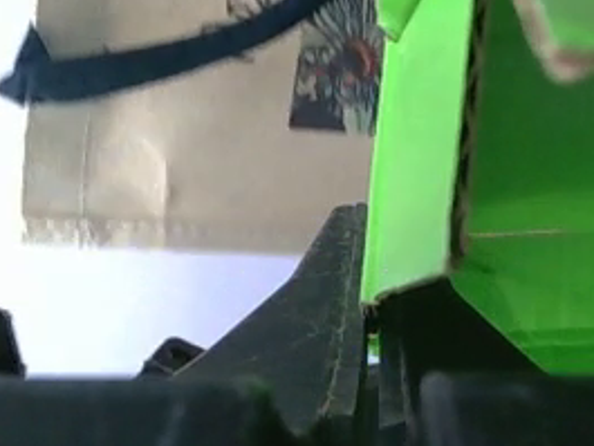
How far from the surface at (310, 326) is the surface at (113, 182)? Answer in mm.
Looks like 267 millimetres.
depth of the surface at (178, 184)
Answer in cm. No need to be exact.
The camera is 36 centimetres from the surface at (178, 184).
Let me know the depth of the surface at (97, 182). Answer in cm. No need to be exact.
It's about 35 centimetres away.
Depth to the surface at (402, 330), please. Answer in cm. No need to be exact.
9 centimetres.
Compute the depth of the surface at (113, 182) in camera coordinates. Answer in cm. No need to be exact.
35 centimetres.
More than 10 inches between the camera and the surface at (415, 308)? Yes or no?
No.
